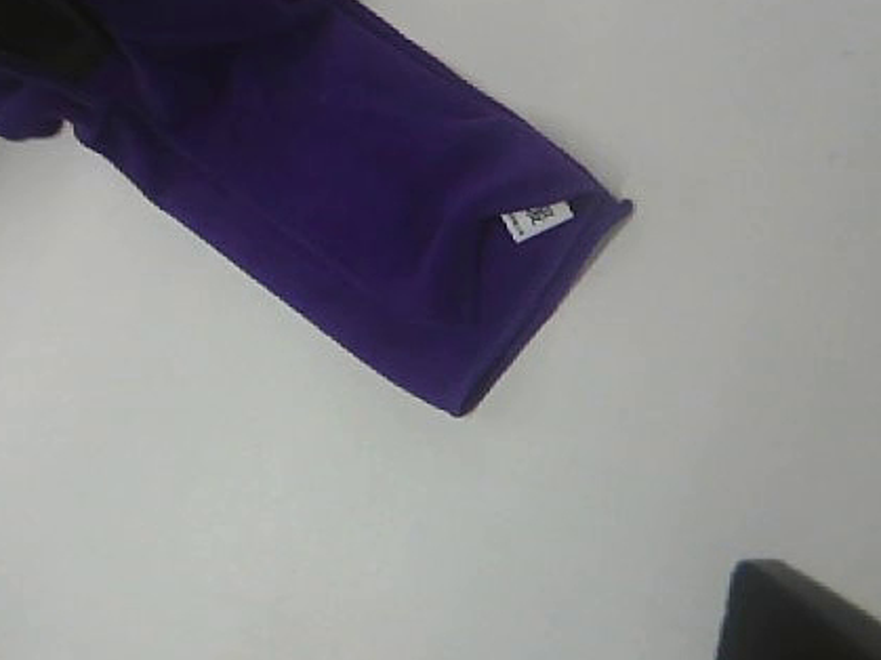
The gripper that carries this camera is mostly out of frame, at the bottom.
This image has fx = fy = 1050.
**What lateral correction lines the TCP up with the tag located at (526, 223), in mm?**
right 75 millimetres

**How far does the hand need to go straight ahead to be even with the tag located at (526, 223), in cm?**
28.9 centimetres

